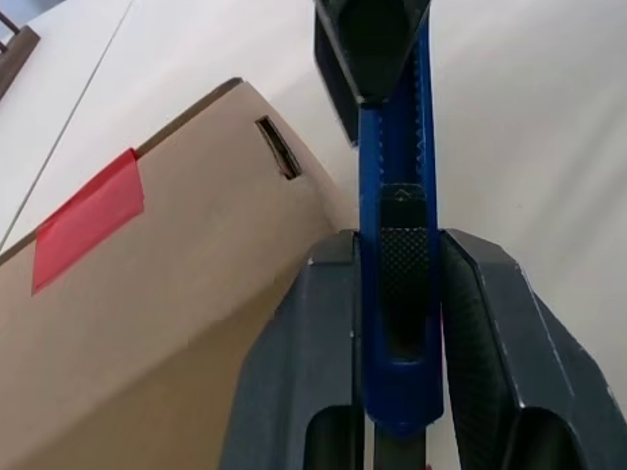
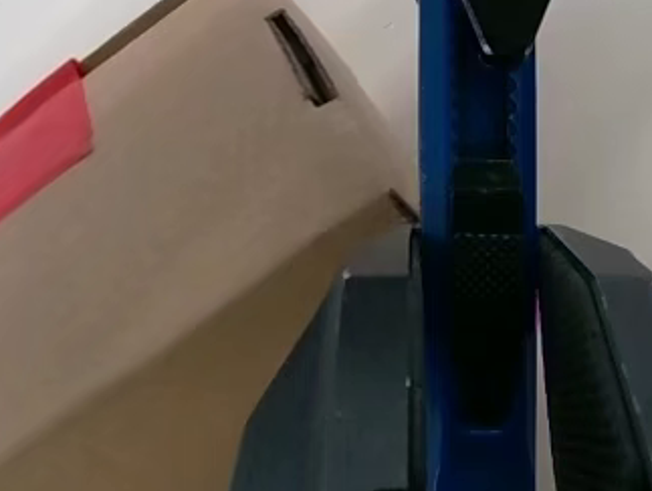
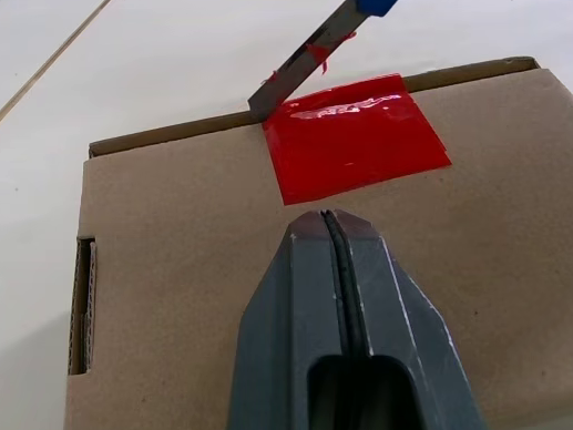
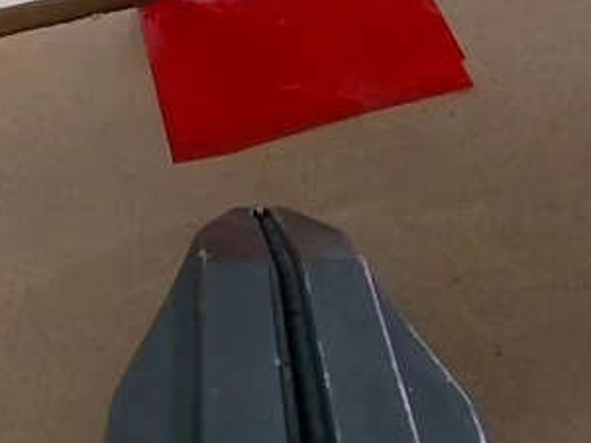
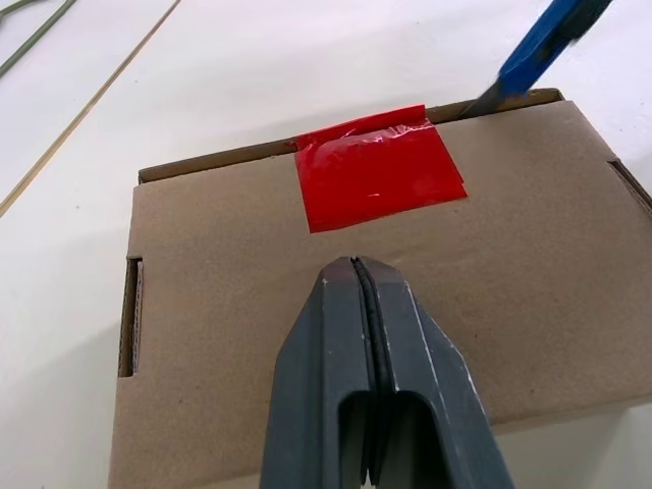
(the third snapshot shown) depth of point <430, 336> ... 0.062 m
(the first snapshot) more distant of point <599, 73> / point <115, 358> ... point <599, 73>
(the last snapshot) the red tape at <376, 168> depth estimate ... 0.124 m
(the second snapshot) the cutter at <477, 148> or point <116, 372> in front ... the cutter at <477, 148>
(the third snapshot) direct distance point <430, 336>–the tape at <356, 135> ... 0.074 m
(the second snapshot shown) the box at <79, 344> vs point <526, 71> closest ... point <526, 71>
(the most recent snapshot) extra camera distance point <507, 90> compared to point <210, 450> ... 0.046 m
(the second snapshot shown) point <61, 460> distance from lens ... 0.133 m
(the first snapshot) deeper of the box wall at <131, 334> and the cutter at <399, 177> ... the box wall
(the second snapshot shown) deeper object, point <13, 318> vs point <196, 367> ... point <13, 318>
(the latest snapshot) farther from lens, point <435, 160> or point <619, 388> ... point <435, 160>
